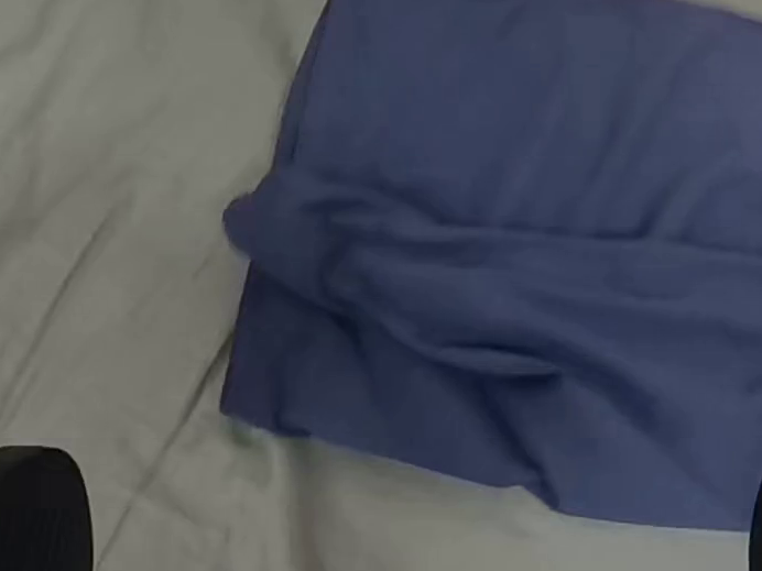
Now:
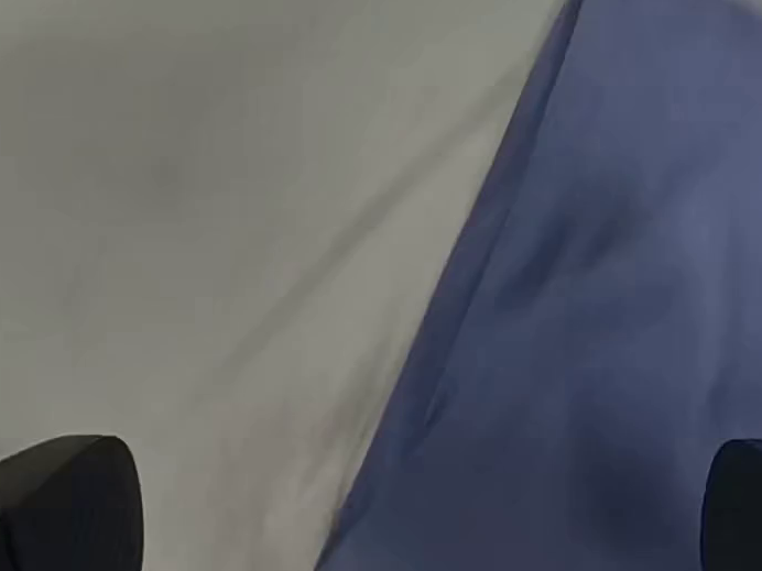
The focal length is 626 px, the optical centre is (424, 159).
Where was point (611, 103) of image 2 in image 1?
[319, 388]
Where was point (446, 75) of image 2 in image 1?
[155, 413]
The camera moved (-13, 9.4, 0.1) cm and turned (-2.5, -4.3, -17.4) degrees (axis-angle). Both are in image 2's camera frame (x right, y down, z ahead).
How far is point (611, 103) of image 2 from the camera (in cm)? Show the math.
Match in image 1: (319, 388)
Lens distortion: too large to triangulate
Depth by eye ~ 25.6 cm
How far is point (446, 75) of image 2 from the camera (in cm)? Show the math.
Match in image 1: (155, 413)
Lens distortion: too large to triangulate
Depth by eye ~ 24.7 cm
